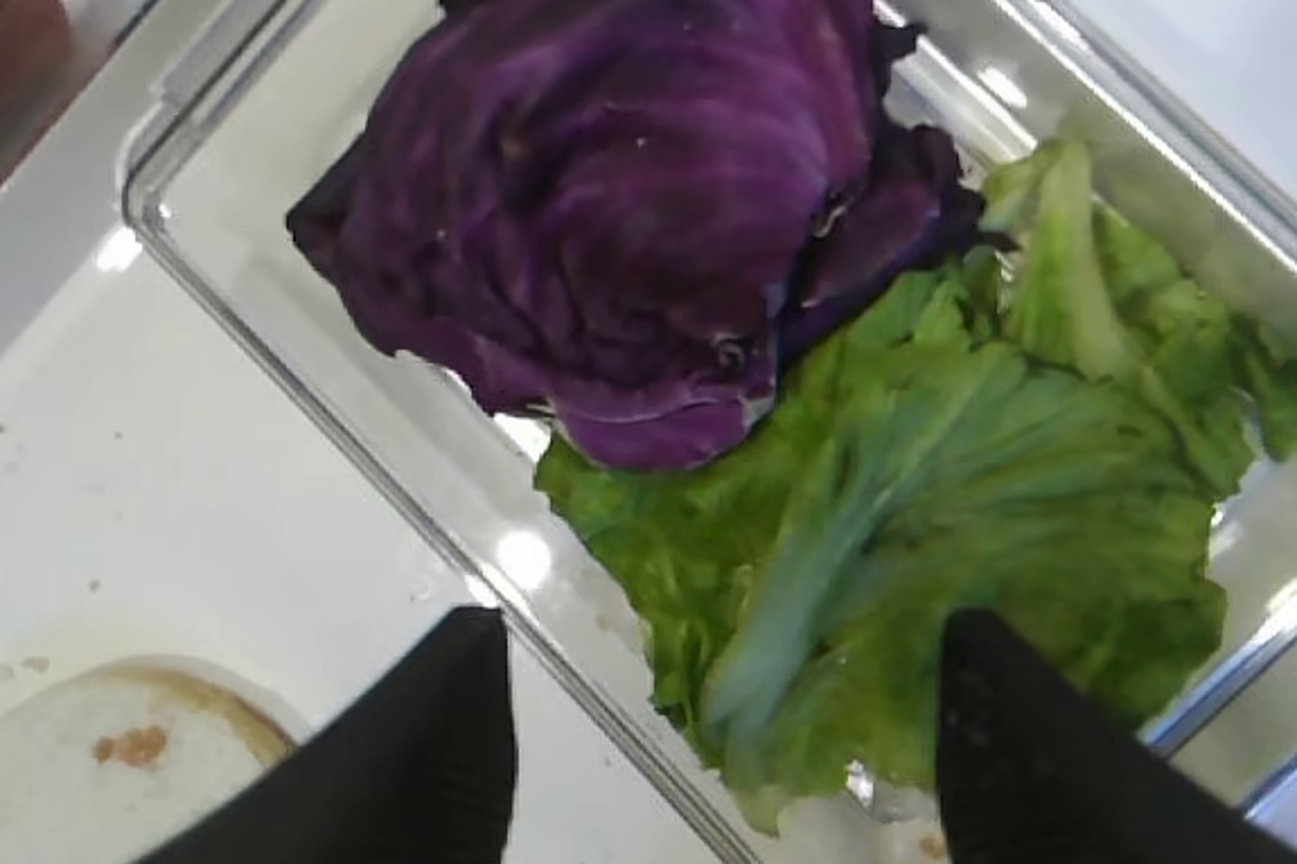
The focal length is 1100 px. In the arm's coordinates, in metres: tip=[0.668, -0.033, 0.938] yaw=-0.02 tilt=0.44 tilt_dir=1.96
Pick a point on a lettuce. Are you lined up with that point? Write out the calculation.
Lettuce: at (948, 515)
Where the gripper would land: (798, 589)
Error right in the picture ≈ 0.025 m
Error up in the picture ≈ 0.012 m
Picture right, in the arm's axes = (cos(yaw), sin(yaw)) = (cos(-0.02), sin(-0.02)) = (1.000, -0.020)
Picture up, in the arm's axes = (-sin(yaw), cos(yaw)) = (0.020, 1.000)
Move = error right × picture right + error up × picture up = 0.025 × (1.000, -0.020) + 0.012 × (0.020, 1.000) = (0.025, 0.011) m
New position = tip + move = (0.668, -0.033) + (0.025, 0.011) = (0.693, -0.022) m
Distance to move = √(0.025² + 0.011²) = 0.027 m
Lined up (within 0.02 m)? 0.027 ≥ 0.02, so no
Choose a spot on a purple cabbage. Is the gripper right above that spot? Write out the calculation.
Purple cabbage: at (634, 177)
Where the gripper would land: (798, 589)
Error right in the picture ≈ -0.029 m
Error up in the picture ≈ 0.071 m
Picture right, in the arm's axes = (cos(yaw), sin(yaw)) = (cos(-0.02), sin(-0.02)) = (1.000, -0.020)
Picture up, in the arm's axes = (-sin(yaw), cos(yaw)) = (0.020, 1.000)
Move = error right × picture right + error up × picture up = -0.029 × (1.000, -0.020) + 0.071 × (0.020, 1.000) = (-0.028, 0.072) m
New position = tip + move = (0.668, -0.033) + (-0.028, 0.072) = (0.640, 0.039) m
Distance to move = √((-0.028)² + 0.072²) = 0.077 m
Lined up (within 0.02 m)? 0.077 ≥ 0.02, so no
